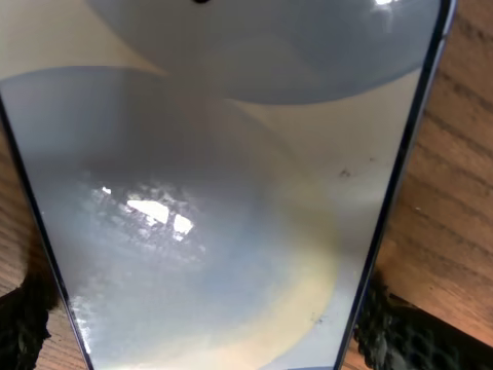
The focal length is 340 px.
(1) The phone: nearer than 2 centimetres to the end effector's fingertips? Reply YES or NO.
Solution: NO.
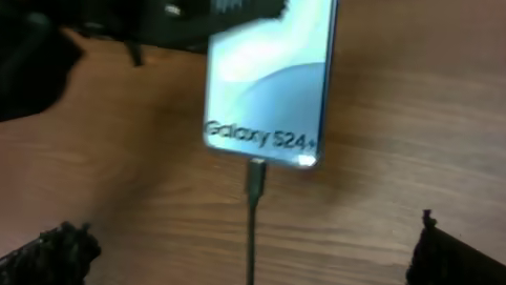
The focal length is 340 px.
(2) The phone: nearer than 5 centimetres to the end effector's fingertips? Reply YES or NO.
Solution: NO.
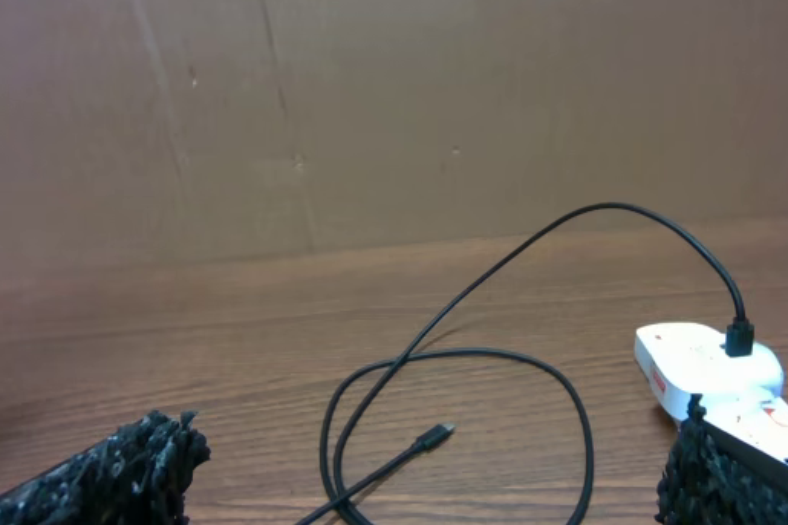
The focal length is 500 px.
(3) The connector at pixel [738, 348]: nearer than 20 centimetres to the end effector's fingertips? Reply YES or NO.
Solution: NO.
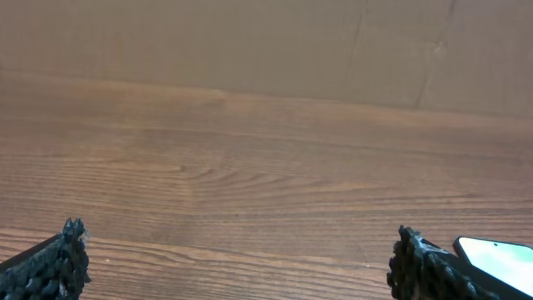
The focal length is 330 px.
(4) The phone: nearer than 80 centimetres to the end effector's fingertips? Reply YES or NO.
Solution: YES.
